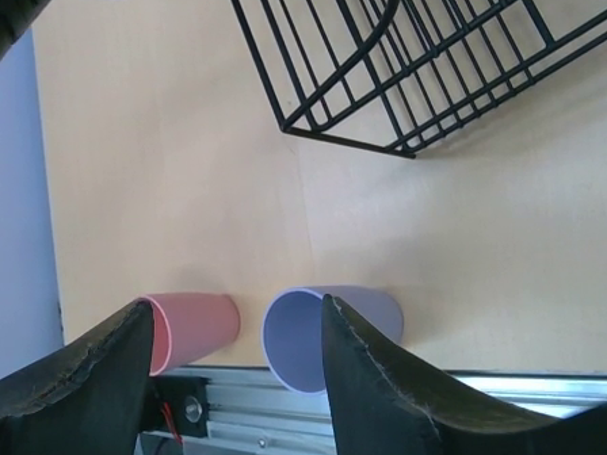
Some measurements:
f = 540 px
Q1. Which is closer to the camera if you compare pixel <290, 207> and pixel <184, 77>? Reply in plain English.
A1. That's pixel <290, 207>.

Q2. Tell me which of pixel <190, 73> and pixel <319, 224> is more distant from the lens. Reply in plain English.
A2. Pixel <190, 73>, by depth.

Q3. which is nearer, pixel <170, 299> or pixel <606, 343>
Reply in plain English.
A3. Should be pixel <606, 343>.

